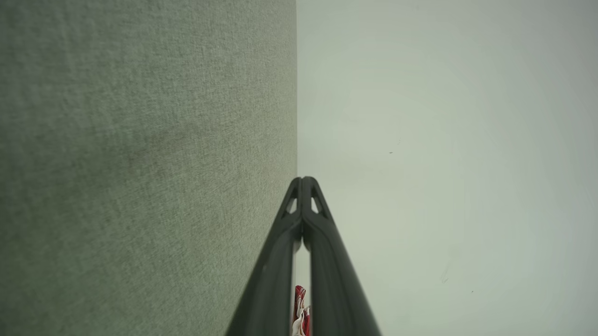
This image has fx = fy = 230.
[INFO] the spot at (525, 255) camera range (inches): 18.3
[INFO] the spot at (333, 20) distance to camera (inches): 15.8
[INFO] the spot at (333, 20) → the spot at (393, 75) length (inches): 5.8
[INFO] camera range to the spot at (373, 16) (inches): 14.8
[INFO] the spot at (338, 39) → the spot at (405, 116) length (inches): 7.3
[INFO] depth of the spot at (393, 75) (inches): 15.7
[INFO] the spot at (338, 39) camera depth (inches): 15.7
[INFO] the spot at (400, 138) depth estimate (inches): 17.2
